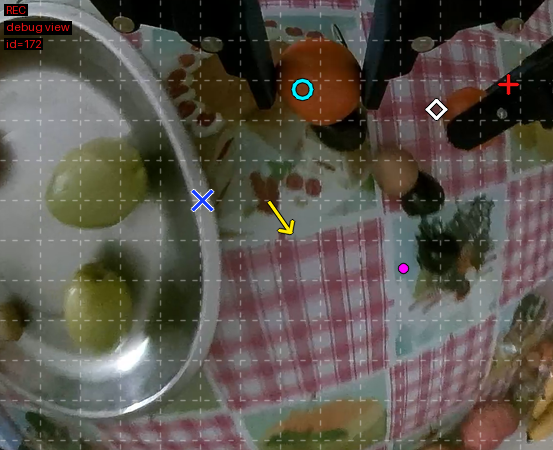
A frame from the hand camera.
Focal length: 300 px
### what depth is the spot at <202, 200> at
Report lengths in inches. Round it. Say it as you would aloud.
five inches

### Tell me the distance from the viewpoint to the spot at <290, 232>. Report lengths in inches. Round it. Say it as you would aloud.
six inches

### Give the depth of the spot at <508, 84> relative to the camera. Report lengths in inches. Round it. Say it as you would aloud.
three inches

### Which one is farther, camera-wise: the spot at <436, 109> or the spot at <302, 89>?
the spot at <436, 109>

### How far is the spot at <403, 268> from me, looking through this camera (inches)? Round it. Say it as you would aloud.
seven inches

